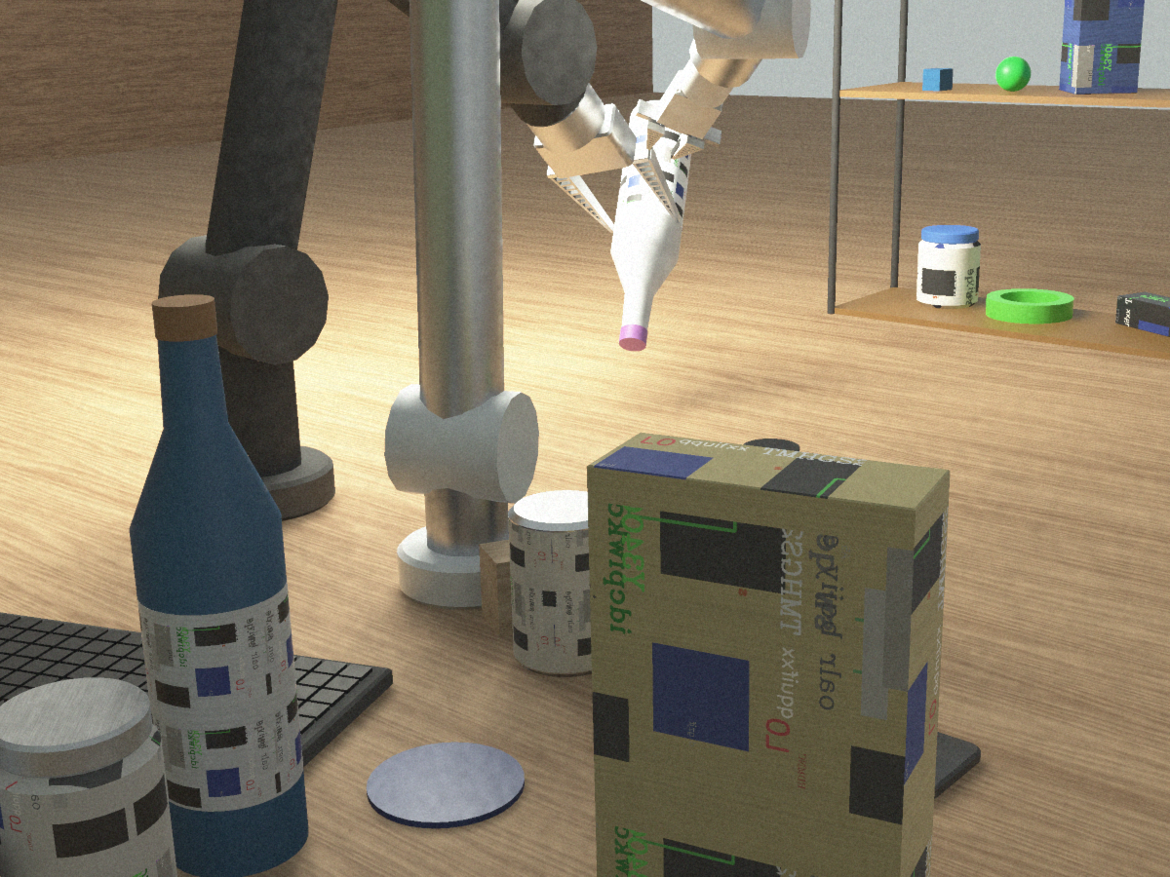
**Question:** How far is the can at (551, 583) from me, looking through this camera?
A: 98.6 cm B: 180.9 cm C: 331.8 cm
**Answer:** A

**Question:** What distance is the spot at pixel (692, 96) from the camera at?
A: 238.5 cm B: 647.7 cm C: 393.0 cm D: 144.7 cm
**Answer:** D

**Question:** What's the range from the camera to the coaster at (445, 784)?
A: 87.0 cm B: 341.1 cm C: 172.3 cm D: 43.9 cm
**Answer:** A

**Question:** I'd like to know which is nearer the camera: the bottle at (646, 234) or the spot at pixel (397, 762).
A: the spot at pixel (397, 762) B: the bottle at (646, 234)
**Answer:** A

